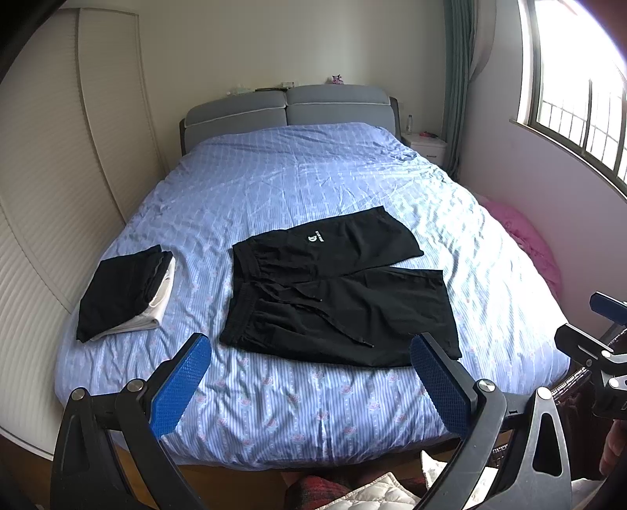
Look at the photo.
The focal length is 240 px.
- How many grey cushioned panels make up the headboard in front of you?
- Two panels
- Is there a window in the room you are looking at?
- Yes, there is a window on the right.
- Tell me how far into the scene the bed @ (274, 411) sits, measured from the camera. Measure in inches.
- About 15.5 in
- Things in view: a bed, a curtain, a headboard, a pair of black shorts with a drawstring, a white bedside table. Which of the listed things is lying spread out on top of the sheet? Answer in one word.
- Shorts
